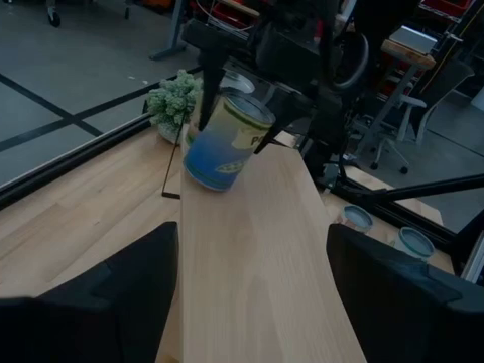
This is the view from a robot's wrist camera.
### Next: overall length of the can at (240, 122). (Unit: inches) Answer in JSON.
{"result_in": 4}

### The small green potted plant vs the can at (240, 122), which is nearer the lens? Answer in JSON.
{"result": "can"}

### Tell me if the can at (240, 122) is wider than 4.1 inches. Answer in JSON.
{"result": false}

### The can at (240, 122) from the small green potted plant at (172, 99), distance, in inches? Answer in JSON.
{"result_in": 13}

